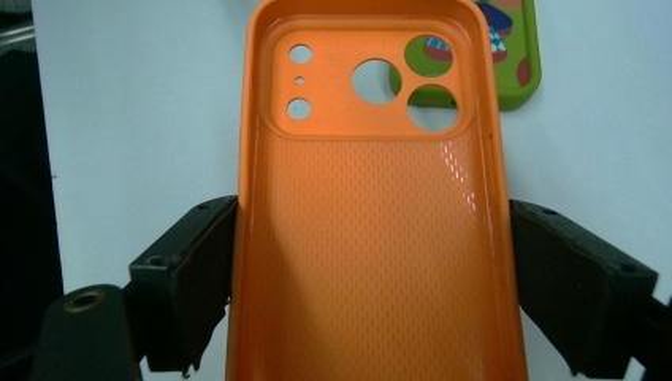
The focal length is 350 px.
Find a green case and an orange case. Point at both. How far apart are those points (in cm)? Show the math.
Green case: at (433, 64), depth ~ 17.3 cm
Orange case: at (374, 297), depth ~ 8.4 cm
Difference across the image ~ 9.8 cm
Depth difference = 17.3 - 8.4 = 8.9 cm
Total distance = sqrt(difference across the image**2 + depth difference**2) = sqrt(9.8**2 + 8.9**2) = 13.2 cm
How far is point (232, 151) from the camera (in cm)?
17.3
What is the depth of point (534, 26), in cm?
17.7
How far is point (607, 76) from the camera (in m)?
0.183
